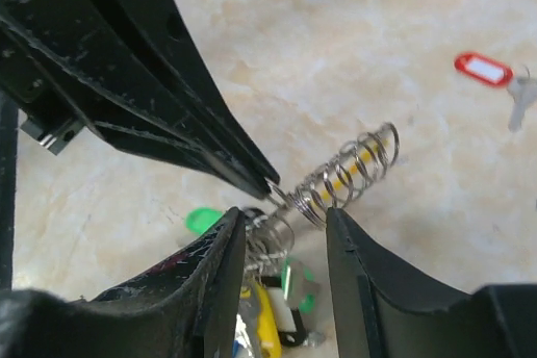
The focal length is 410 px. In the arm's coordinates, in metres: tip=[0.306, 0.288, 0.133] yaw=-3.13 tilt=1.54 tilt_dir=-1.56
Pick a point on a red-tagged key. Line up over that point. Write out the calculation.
Red-tagged key: pixel (496, 74)
Where the gripper would land: (338, 318)
Gap right in the image ≈ 0.139 m
Gap up in the image ≈ 0.173 m
Image right, in the arm's axes = (cos(yaw), sin(yaw)) = (cos(-3.13), sin(-3.13)) = (-1.000, -0.012)
Image up, in the arm's axes = (-sin(yaw), cos(yaw)) = (0.012, -1.000)
Move = gap right × image right + gap up × image up = 0.139 × (-1.000, -0.012) + 0.173 × (0.012, -1.000) = (-0.137, -0.175) m
New position = tip + move = (0.306, 0.288) + (-0.137, -0.175) = (0.169, 0.113) m
Distance to move = √((-0.137)² + (-0.175)²) = 0.222 m
Lined up before the move (within 0.02 m)? 0.222 ≥ 0.02, so no
